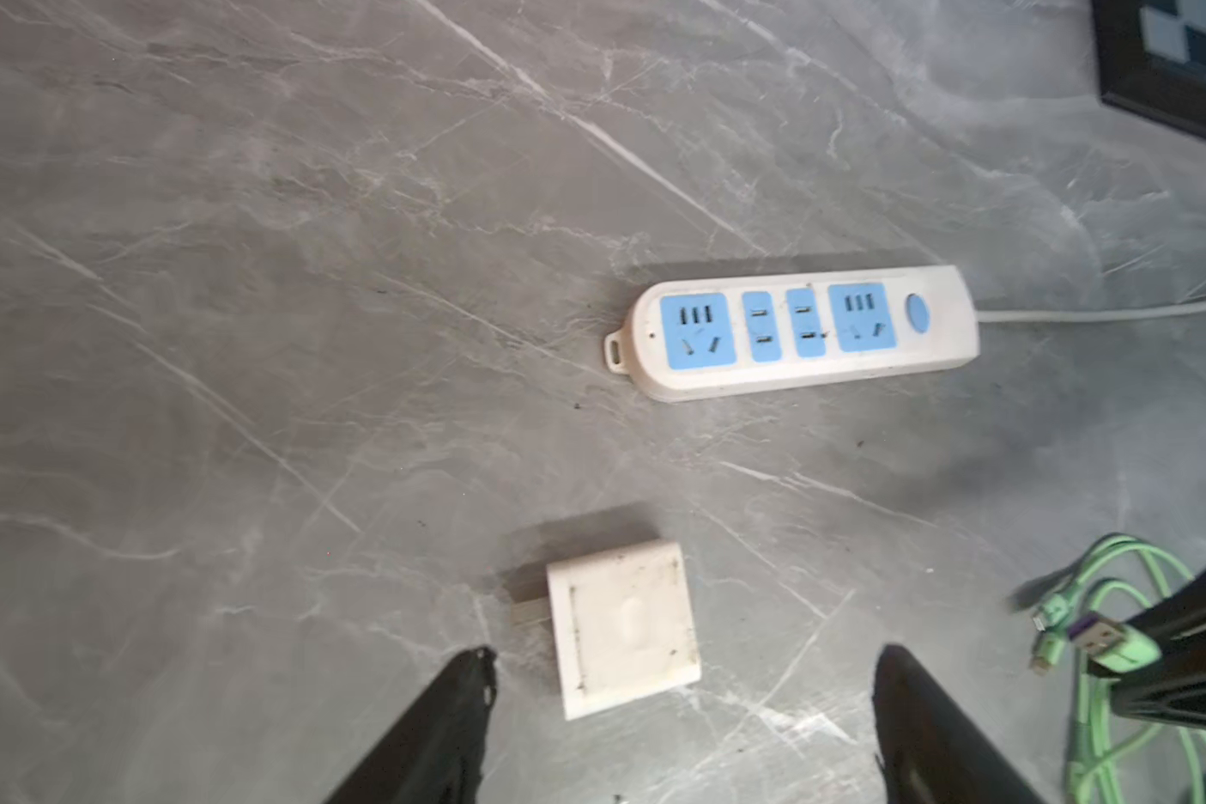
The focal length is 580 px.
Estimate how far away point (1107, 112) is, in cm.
43.1
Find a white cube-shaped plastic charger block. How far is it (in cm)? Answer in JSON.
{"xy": [620, 603], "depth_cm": 23.3}
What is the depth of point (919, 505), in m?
0.312
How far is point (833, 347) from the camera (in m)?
0.290
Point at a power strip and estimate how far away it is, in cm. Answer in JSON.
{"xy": [712, 338], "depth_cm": 27.5}
